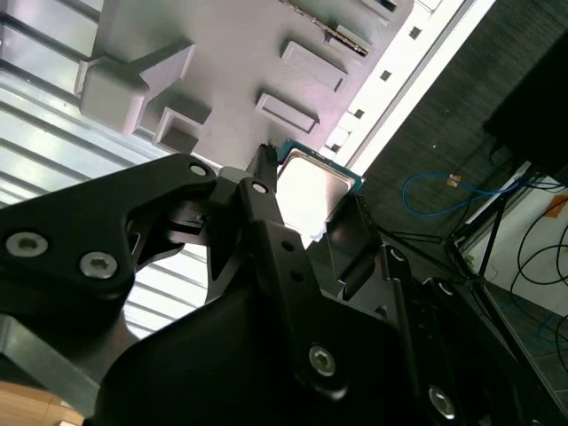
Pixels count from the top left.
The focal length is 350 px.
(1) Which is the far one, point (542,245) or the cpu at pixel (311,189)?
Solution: Point (542,245).
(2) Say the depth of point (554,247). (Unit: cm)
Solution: 130.3 centimetres.
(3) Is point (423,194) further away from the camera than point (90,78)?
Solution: Yes.
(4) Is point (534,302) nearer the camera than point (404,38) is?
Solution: No.
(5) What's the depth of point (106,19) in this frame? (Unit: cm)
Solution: 28.5 centimetres.
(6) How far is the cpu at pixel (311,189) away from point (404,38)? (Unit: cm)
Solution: 21.9 centimetres.
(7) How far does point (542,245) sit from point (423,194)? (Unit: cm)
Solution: 47.3 centimetres.
